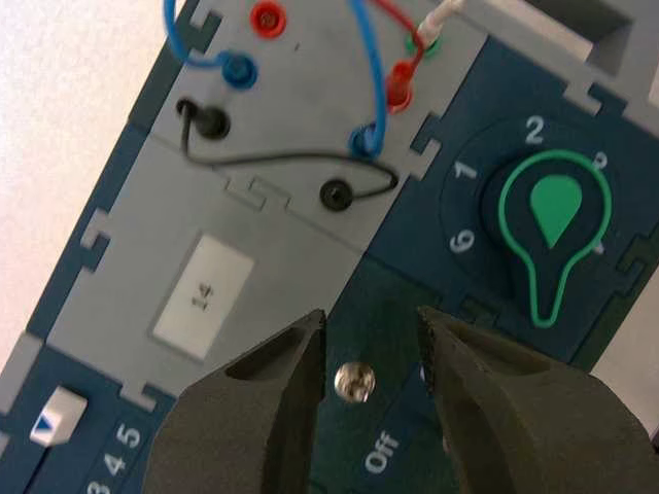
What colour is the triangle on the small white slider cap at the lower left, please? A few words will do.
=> Dark blue
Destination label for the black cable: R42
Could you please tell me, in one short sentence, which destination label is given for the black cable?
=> The destination label for the black cable is R42.
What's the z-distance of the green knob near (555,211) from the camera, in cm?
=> 16
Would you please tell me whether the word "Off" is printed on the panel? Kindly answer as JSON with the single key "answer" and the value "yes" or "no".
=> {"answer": "yes"}
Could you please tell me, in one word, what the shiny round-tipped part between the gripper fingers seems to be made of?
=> Metal
